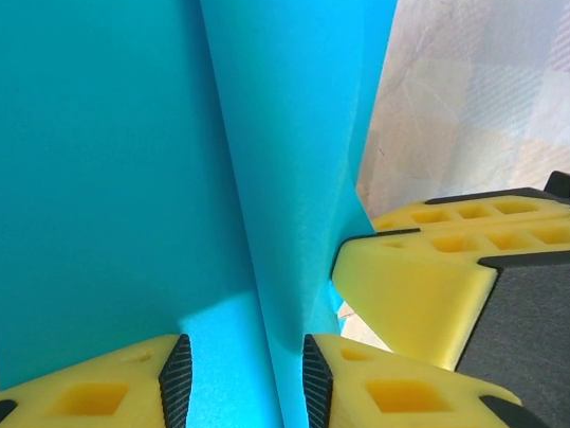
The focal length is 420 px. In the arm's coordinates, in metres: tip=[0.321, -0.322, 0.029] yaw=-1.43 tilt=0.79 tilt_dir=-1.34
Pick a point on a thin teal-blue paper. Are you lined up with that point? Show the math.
Thin teal-blue paper: pixel (114, 241)
Spot straight below the gripper: (216, 334)
Offset right in the picture ≈ -0.021 m
Offset up in the picture ≈ 0.034 m
Picture right, in the arm's axes = (cos(yaw), sin(yaw)) = (cos(-1.43), sin(-1.43)) = (0.140, -0.990)
Picture up, in the arm's axes = (-sin(yaw), cos(yaw)) = (0.990, 0.140)
Move = offset right × picture right + offset up × picture up = -0.021 × (0.140, -0.990) + 0.034 × (0.990, 0.140) = (0.031, 0.026) m
Target = tip + move = (0.321, -0.322) + (0.031, 0.026) = (0.352, -0.296) m
Distance to move = √(0.031² + 0.026²) = 0.040 m
Lined up (within 0.02 m)? 0.040 ≥ 0.02, so no
